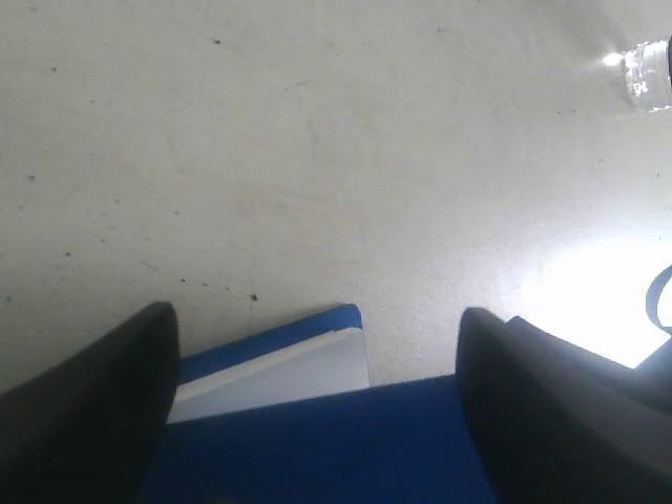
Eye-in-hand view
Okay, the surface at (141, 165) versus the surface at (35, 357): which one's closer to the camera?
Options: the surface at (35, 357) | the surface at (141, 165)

the surface at (35, 357)

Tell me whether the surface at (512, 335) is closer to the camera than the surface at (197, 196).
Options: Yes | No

Yes

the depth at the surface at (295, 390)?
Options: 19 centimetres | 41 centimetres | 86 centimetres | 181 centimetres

19 centimetres

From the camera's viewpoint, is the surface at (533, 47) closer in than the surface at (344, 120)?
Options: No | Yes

No

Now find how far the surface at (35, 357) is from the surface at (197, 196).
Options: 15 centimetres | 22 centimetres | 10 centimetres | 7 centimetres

7 centimetres

